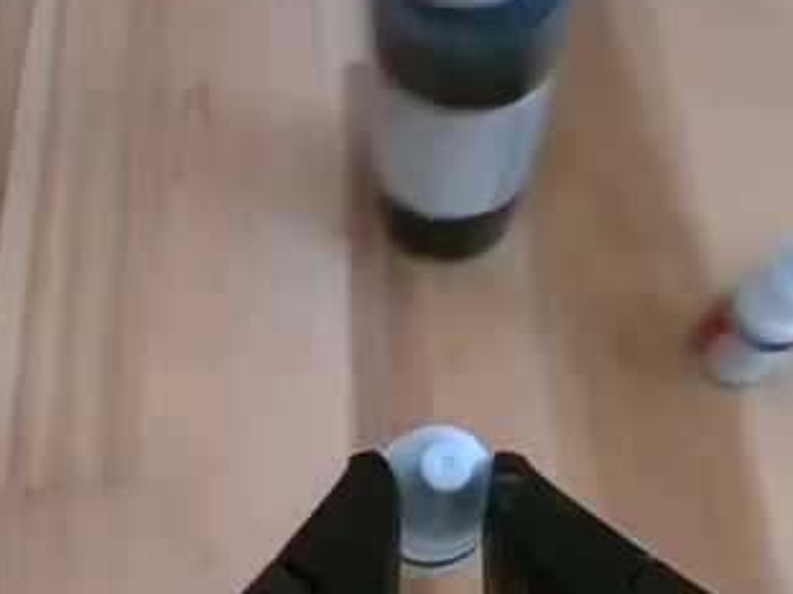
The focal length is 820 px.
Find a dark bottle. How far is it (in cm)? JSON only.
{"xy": [467, 62], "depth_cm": 13.5}
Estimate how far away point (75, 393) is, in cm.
19.1
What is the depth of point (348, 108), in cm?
21.8
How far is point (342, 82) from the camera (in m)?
0.221
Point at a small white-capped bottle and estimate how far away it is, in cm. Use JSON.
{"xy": [434, 498], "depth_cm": 9.7}
